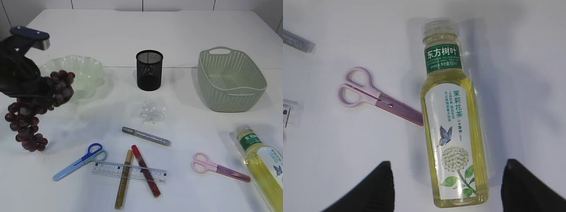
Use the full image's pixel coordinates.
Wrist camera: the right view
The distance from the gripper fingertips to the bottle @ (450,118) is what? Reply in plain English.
Around 13.9 cm, I'd say.
